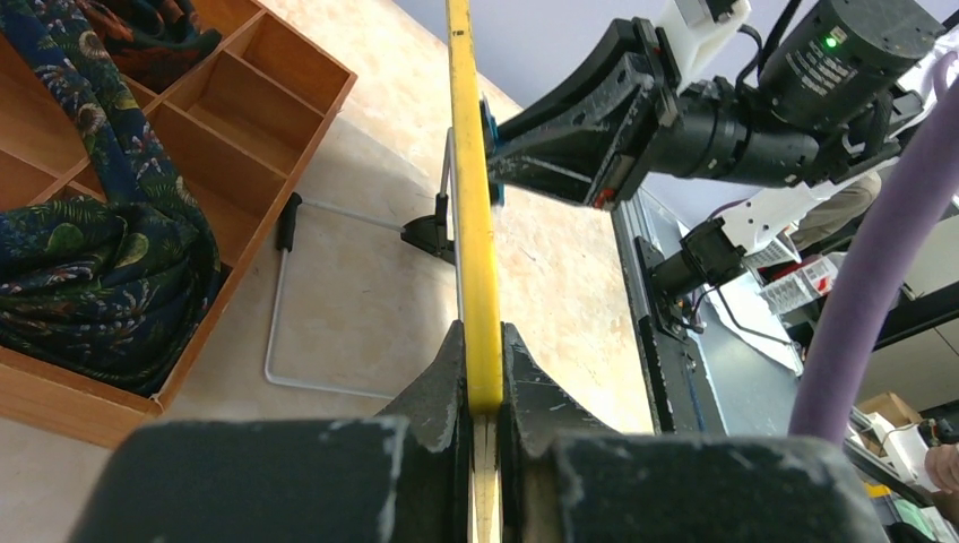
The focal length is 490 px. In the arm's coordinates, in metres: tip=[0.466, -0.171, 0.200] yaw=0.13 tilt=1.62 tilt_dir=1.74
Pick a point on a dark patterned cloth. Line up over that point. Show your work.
Dark patterned cloth: at (108, 265)
Where the gripper would land: (292, 498)
Offset right in the image ≈ -0.116 m
Offset up in the image ≈ 0.048 m
Image right, in the arm's axes = (cos(yaw), sin(yaw)) = (cos(0.13), sin(0.13)) = (0.992, 0.130)
Image up, in the arm's axes = (-sin(yaw), cos(yaw)) = (-0.130, 0.992)
Move = offset right × image right + offset up × image up = -0.116 × (0.992, 0.130) + 0.048 × (-0.130, 0.992) = (-0.121, 0.033) m
New position = tip + move = (0.466, -0.171) + (-0.121, 0.033) = (0.345, -0.138) m
Distance to move = √((-0.121)² + 0.033²) = 0.125 m
Lined up before moving (within 0.02 m)? 0.125 ≥ 0.02, so no
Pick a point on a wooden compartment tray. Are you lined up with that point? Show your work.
Wooden compartment tray: at (241, 118)
Where the gripper would land: (292, 498)
Offset right in the image ≈ -0.116 m
Offset up in the image ≈ 0.247 m
Image right, in the arm's axes = (cos(yaw), sin(yaw)) = (cos(0.13), sin(0.13)) = (0.992, 0.130)
Image up, in the arm's axes = (-sin(yaw), cos(yaw)) = (-0.130, 0.992)
Move = offset right × image right + offset up × image up = -0.116 × (0.992, 0.130) + 0.247 × (-0.130, 0.992) = (-0.147, 0.230) m
New position = tip + move = (0.466, -0.171) + (-0.147, 0.230) = (0.319, 0.059) m
Distance to move = √((-0.147)² + 0.230²) = 0.273 m
Lined up (within 0.02 m)? 0.273 ≥ 0.02, so no
